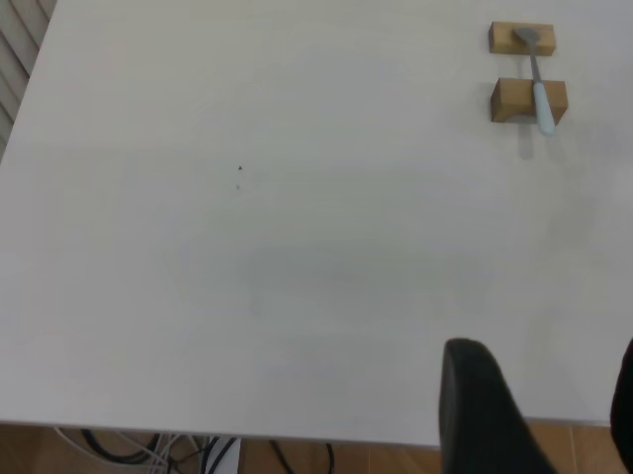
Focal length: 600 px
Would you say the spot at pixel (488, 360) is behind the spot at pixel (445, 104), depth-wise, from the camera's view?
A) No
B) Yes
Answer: A
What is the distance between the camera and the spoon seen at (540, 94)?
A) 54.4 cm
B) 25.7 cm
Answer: A
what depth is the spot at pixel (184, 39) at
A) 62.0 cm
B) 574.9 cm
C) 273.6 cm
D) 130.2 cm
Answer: A
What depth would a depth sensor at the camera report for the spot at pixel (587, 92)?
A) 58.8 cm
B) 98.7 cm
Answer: A
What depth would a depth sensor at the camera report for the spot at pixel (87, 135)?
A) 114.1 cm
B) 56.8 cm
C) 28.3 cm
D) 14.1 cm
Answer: B
